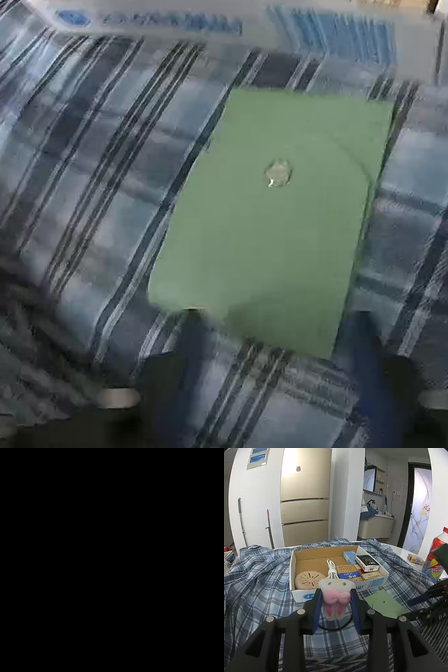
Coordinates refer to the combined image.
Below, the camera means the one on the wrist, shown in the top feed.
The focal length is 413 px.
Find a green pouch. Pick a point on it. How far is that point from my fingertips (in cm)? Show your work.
Where the fingertips would meet: at (276, 329), depth ≈ 12.9 cm
Green pouch: at (275, 217), depth ≈ 14.7 cm
Ahead = object depth - fingertip depth = 14.7 - 12.9 = 1.8 cm
Right of the fingertips ≈ 0.0 cm
Down from the fingertips ≈ -3.6 cm
Distance = √(ahead² + right² + down²) = √(1.8² + 0.0² + (-3.6)²) = 4.0 cm
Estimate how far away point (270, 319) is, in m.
0.136
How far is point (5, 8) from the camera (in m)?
0.259
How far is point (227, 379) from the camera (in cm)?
13.4
